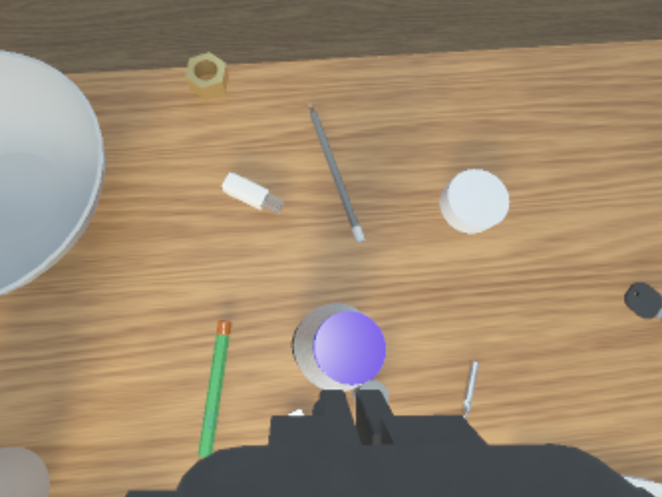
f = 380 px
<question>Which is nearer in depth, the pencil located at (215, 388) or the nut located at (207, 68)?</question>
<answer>pencil</answer>
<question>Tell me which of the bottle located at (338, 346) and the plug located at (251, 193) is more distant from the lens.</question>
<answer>plug</answer>
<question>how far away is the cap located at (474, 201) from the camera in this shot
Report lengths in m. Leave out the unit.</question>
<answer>0.318</answer>
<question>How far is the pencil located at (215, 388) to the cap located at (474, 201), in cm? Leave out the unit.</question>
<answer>24.5</answer>
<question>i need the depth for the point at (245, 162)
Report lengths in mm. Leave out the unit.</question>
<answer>322</answer>
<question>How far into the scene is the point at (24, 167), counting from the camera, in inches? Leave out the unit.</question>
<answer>11.5</answer>
